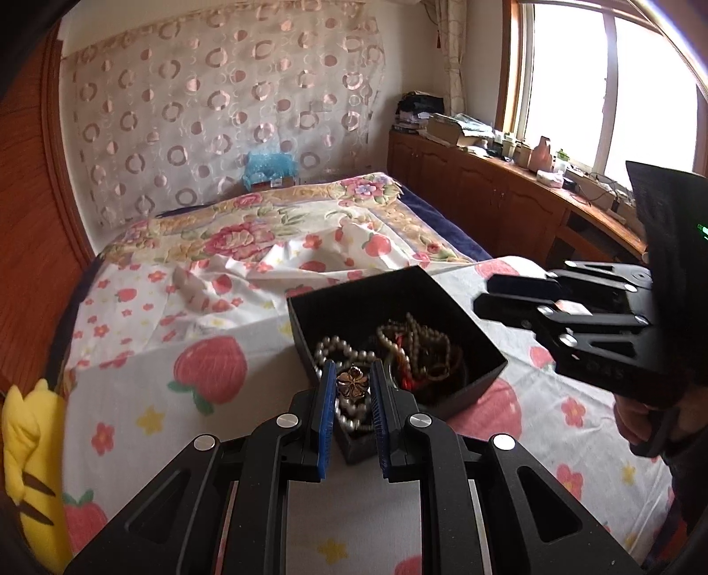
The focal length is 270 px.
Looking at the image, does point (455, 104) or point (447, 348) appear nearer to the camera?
point (447, 348)

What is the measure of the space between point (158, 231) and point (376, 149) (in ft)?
5.56

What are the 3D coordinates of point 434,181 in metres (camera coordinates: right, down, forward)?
(0.541, -0.799, 1.646)

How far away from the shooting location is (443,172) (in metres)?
1.55

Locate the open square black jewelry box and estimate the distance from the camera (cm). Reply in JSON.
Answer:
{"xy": [482, 340], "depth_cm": 19.0}

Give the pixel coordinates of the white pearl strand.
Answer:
(329, 349)

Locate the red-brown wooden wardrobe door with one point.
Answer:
(22,274)

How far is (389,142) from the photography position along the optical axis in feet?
6.32

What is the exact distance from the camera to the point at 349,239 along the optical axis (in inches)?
31.05

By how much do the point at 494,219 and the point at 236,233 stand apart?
4.222ft

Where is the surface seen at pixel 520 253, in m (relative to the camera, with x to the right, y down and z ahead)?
(0.874, -0.248, 1.217)

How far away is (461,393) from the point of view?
153 millimetres

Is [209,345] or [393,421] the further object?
[209,345]

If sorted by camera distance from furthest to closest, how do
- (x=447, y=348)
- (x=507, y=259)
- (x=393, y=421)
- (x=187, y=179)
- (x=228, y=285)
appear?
(x=187, y=179)
(x=228, y=285)
(x=507, y=259)
(x=447, y=348)
(x=393, y=421)

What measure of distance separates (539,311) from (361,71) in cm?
209.7

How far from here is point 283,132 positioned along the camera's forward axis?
1.59 meters

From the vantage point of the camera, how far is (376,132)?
72.00 inches

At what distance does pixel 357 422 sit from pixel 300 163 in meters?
1.96

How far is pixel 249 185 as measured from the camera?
1599mm

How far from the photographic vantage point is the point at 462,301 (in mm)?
299
